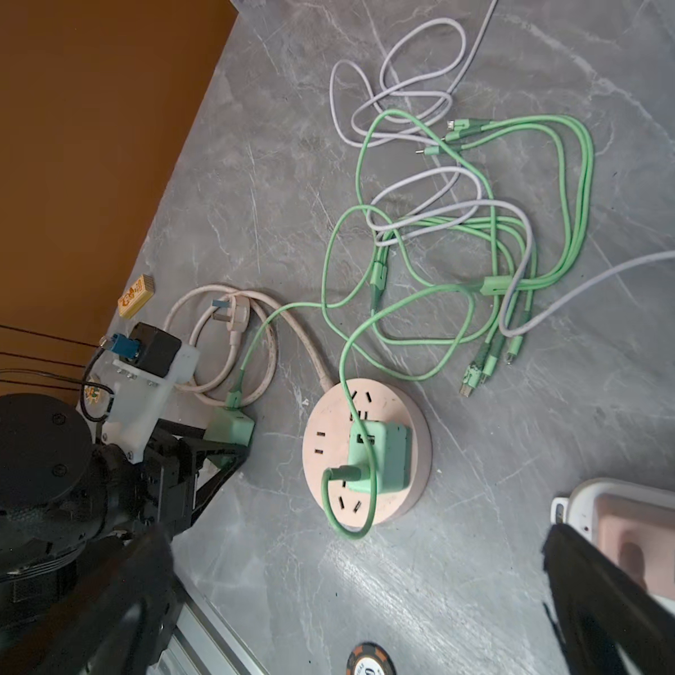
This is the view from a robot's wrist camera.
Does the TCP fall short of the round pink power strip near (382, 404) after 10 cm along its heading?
yes
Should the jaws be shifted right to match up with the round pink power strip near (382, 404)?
yes
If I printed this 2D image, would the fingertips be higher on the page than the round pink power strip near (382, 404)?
no
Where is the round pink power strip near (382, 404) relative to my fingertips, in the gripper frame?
right 1.7 cm, down 8.6 cm, forward 16.9 cm
